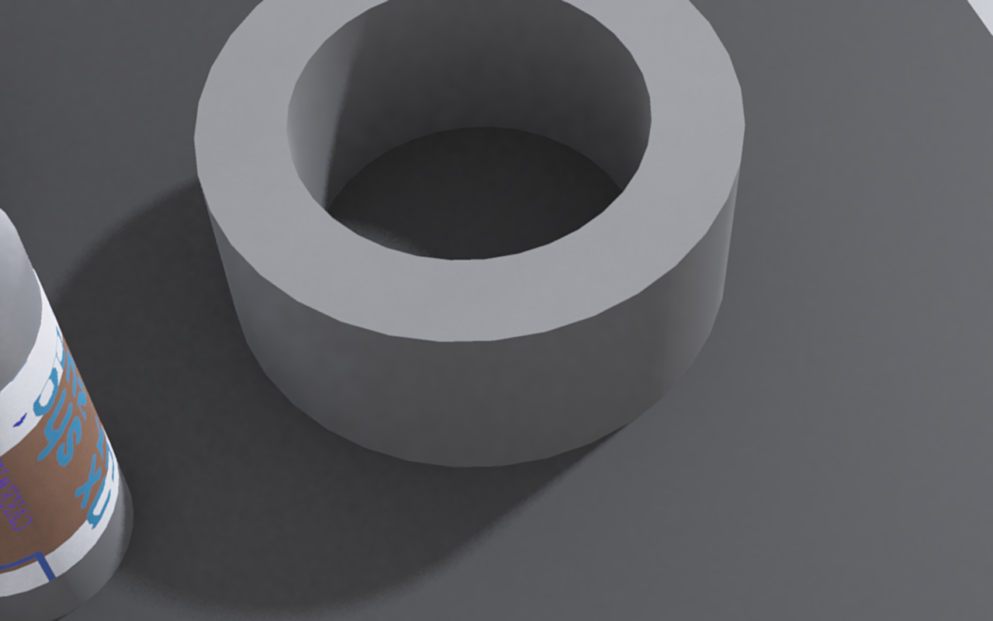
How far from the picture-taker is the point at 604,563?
1.133 feet

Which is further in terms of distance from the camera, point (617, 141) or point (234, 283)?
point (617, 141)

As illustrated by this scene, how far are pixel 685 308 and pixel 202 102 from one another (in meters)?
0.11

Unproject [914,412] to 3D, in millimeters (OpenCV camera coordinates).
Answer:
(90, 22, 363)

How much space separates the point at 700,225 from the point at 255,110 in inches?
3.79

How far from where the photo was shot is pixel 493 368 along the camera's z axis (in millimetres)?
328

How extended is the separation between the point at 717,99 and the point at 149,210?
5.48 inches

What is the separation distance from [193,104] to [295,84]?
70 millimetres

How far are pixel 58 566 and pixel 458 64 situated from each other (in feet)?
0.48

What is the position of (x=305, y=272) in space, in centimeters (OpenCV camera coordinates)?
(-3.7, -0.7, 33.0)

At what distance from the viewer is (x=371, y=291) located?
1.073 feet

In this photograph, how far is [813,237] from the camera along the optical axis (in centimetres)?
39.1

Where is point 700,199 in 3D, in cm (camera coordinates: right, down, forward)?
(4.1, -2.2, 33.7)

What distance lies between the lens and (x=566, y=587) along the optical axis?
1.124 ft

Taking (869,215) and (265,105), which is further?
(869,215)

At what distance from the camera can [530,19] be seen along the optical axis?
379mm

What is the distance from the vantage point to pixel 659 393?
36.5 centimetres

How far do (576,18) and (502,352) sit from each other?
0.09 metres

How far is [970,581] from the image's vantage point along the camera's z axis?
340 millimetres

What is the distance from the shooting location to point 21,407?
0.29 meters

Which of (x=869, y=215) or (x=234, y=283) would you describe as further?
(x=869, y=215)
